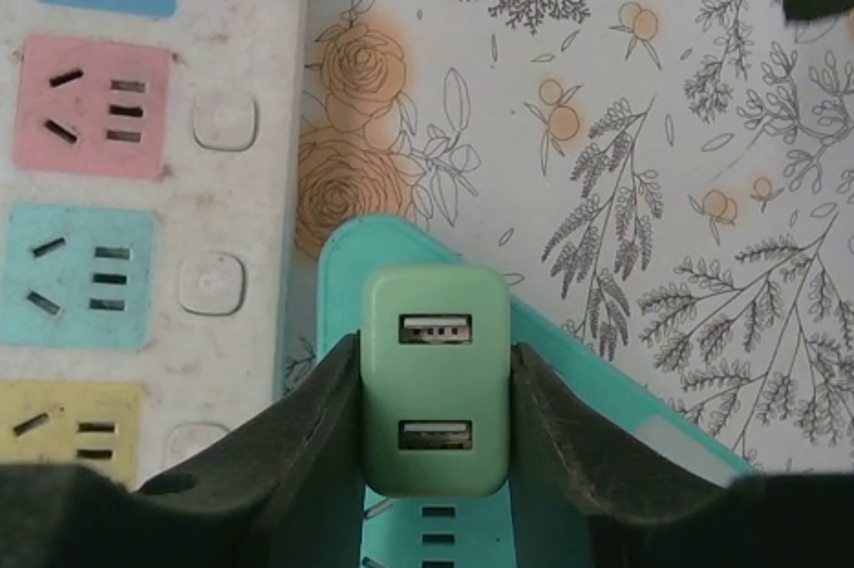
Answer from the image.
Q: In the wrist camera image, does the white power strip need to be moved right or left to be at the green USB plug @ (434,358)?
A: right
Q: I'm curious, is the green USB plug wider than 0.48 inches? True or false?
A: true
